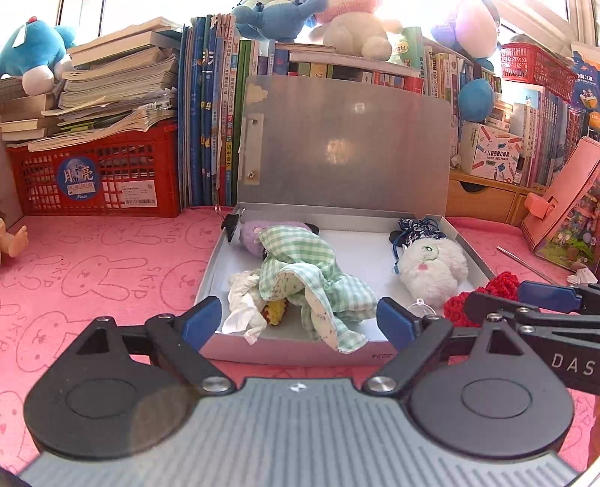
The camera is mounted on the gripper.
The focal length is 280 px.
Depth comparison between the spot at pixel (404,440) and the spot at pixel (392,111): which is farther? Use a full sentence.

Between the spot at pixel (392,111) and the spot at pixel (404,440), the one that lies farther from the camera is the spot at pixel (392,111).

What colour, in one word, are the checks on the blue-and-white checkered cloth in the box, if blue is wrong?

Green

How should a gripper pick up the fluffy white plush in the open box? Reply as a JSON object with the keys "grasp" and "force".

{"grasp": "close the fingers around its soft body from above", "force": "gentle"}

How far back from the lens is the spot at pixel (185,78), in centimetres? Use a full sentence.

The depth at the spot at pixel (185,78) is 31.9 centimeters.

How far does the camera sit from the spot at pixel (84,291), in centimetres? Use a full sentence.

The picture puts the spot at pixel (84,291) at a depth of 23.0 centimeters.

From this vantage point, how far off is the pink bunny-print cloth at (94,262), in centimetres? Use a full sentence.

Relative to the camera, the pink bunny-print cloth at (94,262) sits at a depth of 27.3 centimeters.

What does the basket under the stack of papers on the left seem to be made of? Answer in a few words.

Red plastic

